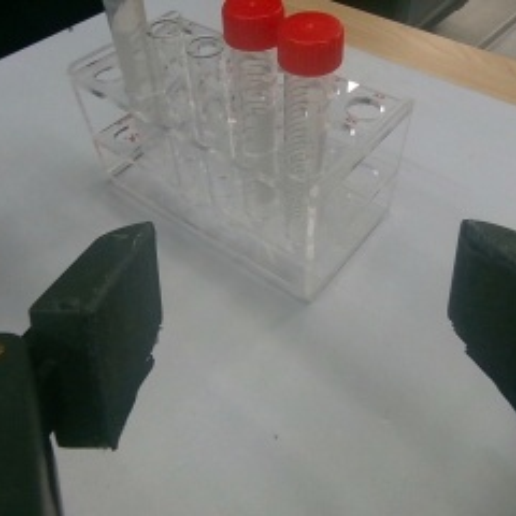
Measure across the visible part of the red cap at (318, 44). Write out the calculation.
Physical size ≈ 2.0 cm
Edge pixels: (278, 44), (342, 44)
Apparent size = 342 − 278 = 64 px
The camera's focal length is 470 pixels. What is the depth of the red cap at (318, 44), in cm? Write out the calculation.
Depth = focal length × physical size ÷ apparent size = 470 × 2.0 ÷ 64 = 14.7 cm
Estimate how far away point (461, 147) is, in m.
0.303
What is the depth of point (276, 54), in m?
0.157
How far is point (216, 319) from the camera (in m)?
0.227
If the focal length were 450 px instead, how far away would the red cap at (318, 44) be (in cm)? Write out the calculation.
Depth = focal length × physical size ÷ apparent size = 450 × 2.0 ÷ 64 = 14.1 cm
